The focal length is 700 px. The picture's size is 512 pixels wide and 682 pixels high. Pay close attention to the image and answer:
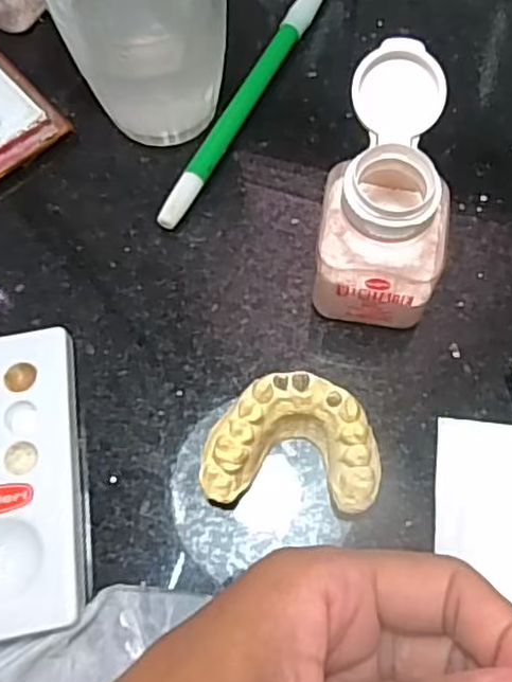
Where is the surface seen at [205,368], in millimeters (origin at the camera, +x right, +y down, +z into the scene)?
(-18, 9, 254)

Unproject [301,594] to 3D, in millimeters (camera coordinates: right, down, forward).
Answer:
(11, 60, 176)

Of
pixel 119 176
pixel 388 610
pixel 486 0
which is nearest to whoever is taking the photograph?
pixel 388 610

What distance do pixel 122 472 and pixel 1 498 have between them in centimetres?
3.7

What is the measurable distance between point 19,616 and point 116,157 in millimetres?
168

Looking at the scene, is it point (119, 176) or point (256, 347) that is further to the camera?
point (119, 176)

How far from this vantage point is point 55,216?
277 millimetres

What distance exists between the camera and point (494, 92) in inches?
11.47

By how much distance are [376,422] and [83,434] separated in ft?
0.327

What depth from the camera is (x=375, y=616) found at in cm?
18.4

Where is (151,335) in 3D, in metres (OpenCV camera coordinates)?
(-0.038, -0.003, 0.259)

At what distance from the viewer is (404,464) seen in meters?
0.239

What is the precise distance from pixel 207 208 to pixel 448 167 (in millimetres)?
101

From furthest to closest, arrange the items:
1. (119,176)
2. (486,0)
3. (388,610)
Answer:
(486,0) > (119,176) > (388,610)

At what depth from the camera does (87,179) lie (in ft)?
0.925

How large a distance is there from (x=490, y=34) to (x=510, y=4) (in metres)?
0.022

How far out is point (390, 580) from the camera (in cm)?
18.5

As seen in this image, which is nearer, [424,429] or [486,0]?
[424,429]

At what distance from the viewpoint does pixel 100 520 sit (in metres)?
0.237

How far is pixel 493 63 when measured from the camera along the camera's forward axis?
11.72 inches

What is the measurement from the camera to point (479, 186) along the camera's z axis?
275mm

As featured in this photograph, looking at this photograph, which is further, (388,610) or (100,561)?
(100,561)

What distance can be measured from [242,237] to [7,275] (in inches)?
3.49
